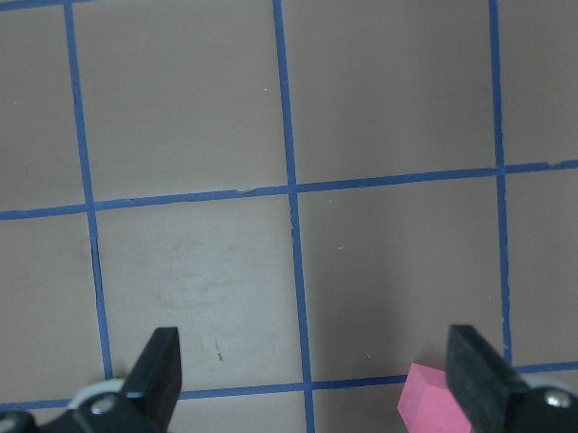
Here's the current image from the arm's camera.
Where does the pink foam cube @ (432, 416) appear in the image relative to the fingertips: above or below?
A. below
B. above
A
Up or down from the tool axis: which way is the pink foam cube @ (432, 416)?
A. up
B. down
B
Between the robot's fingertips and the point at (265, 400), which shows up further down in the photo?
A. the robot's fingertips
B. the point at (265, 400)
B
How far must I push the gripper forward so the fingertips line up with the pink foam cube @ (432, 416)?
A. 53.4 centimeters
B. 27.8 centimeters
B
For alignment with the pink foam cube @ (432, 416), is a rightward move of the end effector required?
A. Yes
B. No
A
